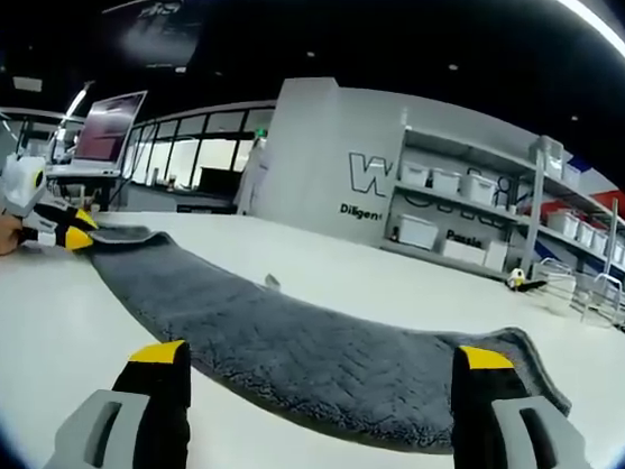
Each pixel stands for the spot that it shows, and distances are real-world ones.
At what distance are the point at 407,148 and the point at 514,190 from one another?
1453mm

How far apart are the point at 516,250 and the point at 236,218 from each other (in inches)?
109.84

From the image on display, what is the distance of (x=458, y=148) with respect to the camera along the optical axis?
1.99m

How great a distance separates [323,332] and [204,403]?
139 millimetres

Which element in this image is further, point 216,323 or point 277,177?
point 277,177

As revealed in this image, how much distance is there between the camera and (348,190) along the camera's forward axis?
277.5 cm

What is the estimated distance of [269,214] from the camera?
294.8 cm

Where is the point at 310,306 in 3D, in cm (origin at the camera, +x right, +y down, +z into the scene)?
(-0.3, 8.7, 27.8)

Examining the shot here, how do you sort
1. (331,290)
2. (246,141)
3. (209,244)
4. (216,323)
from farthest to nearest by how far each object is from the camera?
(246,141)
(209,244)
(331,290)
(216,323)

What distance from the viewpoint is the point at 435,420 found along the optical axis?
0.11 metres

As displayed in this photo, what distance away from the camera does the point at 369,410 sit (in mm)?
121

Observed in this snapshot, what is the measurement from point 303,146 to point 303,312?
9.203 ft

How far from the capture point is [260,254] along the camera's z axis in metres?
0.51

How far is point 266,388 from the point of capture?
12.9 cm

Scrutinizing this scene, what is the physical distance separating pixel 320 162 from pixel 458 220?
178.3 cm

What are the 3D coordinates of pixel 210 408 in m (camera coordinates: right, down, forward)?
(-0.062, 0.105, 0.105)

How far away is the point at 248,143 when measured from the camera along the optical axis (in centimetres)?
382.2

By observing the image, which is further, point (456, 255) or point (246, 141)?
point (246, 141)

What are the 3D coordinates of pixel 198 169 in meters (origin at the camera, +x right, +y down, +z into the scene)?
(-2.238, -1.270, 4.156)

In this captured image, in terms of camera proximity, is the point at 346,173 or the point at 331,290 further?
the point at 346,173

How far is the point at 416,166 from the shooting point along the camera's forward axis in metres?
2.07

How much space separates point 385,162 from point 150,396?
2875mm

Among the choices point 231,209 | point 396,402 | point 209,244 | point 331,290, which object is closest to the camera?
point 396,402
